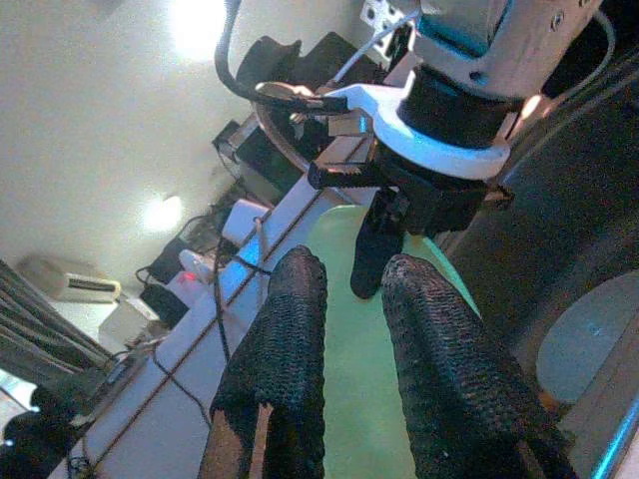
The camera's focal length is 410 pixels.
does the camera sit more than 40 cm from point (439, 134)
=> no
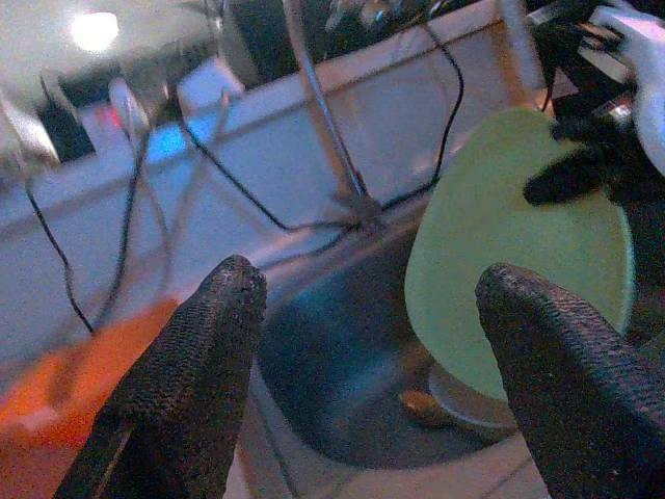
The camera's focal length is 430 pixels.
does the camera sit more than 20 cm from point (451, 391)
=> yes
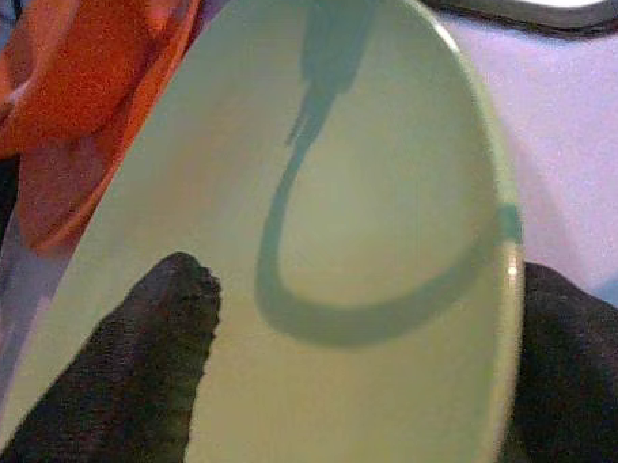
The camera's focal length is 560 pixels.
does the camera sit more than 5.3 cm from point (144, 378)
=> yes
